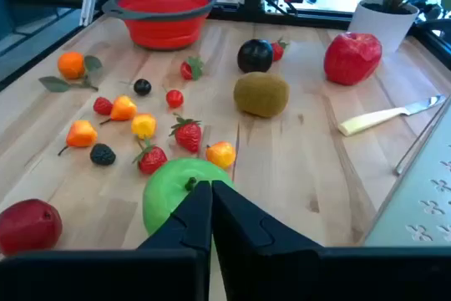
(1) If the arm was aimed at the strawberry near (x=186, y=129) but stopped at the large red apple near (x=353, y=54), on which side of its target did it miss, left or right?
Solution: Right
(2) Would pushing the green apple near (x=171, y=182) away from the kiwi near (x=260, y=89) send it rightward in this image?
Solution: No
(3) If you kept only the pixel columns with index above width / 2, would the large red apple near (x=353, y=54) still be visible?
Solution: Yes
